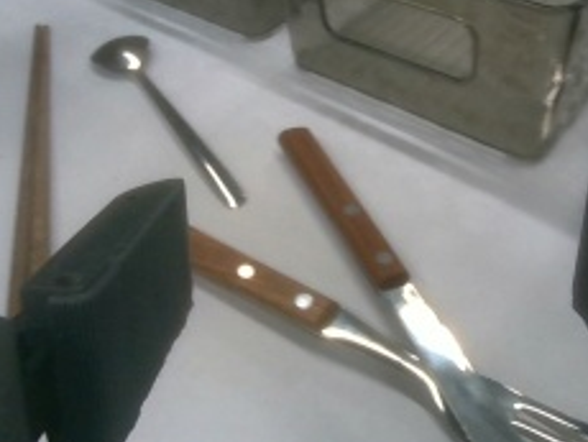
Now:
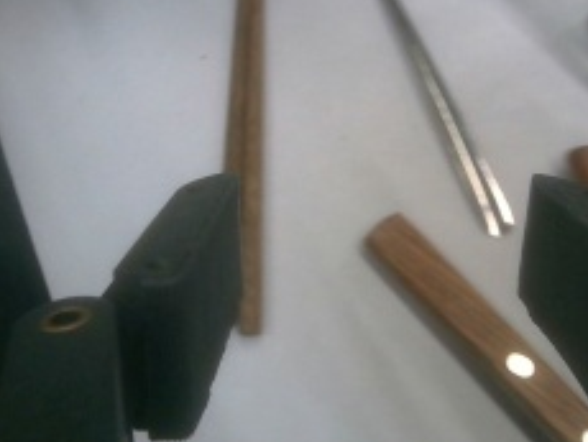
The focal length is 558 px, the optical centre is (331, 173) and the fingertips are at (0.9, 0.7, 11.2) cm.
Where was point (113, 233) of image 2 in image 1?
out of view
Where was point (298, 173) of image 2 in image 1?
[79, 210]
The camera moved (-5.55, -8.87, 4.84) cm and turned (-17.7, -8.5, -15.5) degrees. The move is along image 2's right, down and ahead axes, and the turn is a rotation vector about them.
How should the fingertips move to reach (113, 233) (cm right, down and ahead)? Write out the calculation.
In image 1: out of view, so can't triangulate
Estimated depth: about 20.2 cm
Right of the camera = (x - centre x) * depth / focal length = (113 - 331) * 20.2 / 558 = -7.9 cm
Down from the camera = (y - centre y) * depth / focal length = (233 - 173) * 20.2 / 558 = 2.2 cm
Offset = (right, down, depth) - fingertips = (-7.9, 2.2, 20.2) - (0.9, 0.7, 11.2) = (-8.8, 1.5, 9.0) cm
Between the fingers? no
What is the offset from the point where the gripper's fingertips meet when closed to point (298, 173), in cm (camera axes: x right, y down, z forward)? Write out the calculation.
In image 1: (79, 210)
Lens distortion: small
Without the rotation = (79, 210) rotated by (17.7, 8.5, 15.5) degrees = (186, -19)
Shift in y = -19 - 173 = -192 px
Pixels from centre = -19 - 173 = -192 px
Depth = (focal length * move down - pixels from centre * move ahead) / shift = (558 * (-8.87) - (-192) * 4.84) / (-192) = (-4949.46 - (-929.28)) / (-192) = -4020.18 / (-192) = 20.9 cm
Right of the camera = (x - centre x) * depth / focal length = (298 - 331) * 20.9 / 558 = -1.2 cm
Down from the camera = (y - centre y) * depth / focal length = (173 - 173) * 20.9 / 558 = 0.0 cm
Offset = (right, down, depth) - fingertips = (-1.2, 0.0, 20.9) - (0.9, 0.7, 11.2) = (-2.1, -0.7, 9.7) cm
Between the fingers? no
